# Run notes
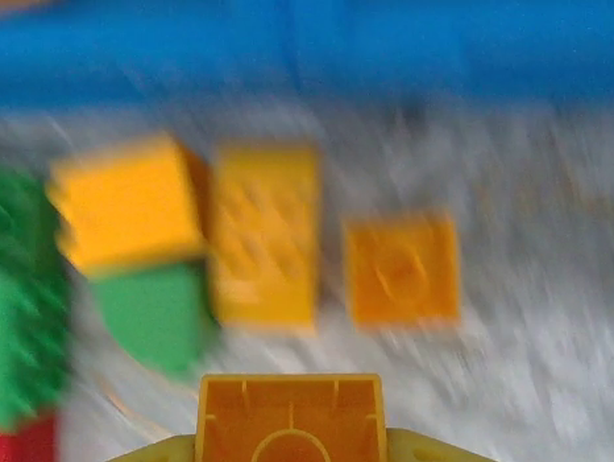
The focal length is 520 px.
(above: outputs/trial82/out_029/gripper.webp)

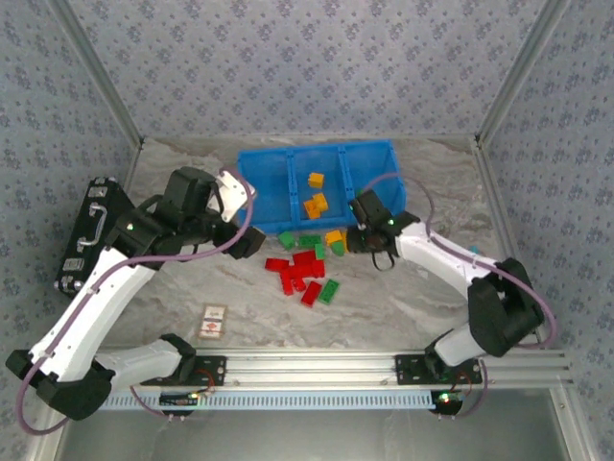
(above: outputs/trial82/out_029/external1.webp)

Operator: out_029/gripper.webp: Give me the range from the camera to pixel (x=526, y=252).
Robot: ~17.0 centimeters
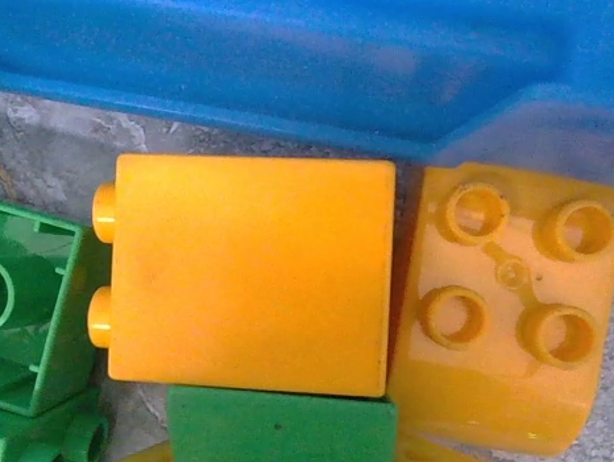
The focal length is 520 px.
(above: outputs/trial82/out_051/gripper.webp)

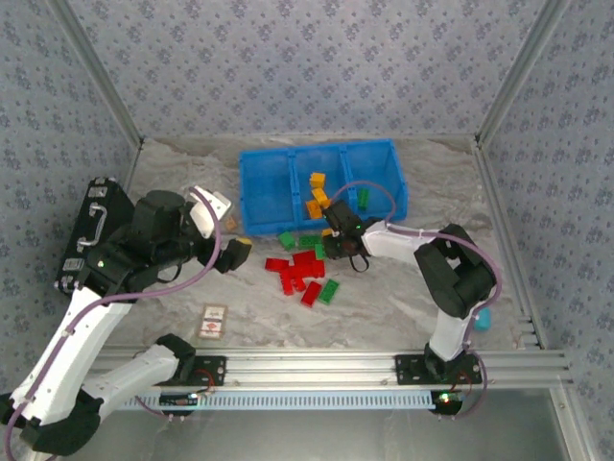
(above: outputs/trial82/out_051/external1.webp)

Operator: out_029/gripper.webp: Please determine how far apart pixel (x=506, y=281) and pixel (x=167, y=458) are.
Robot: ~12.9 centimeters
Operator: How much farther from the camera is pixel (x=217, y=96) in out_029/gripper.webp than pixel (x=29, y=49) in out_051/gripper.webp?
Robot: 10.0 centimeters
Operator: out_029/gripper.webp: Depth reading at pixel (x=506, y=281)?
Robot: ~17.0 centimeters
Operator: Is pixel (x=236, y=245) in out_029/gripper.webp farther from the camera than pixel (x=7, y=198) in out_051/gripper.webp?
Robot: yes
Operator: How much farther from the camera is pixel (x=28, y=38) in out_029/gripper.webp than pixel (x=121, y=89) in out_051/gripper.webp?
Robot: 5.1 centimeters
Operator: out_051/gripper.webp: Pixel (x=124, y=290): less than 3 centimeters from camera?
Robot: no
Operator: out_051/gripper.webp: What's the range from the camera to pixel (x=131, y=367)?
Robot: ~6.9 centimeters
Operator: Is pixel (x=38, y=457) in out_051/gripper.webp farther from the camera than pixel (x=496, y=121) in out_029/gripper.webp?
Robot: no
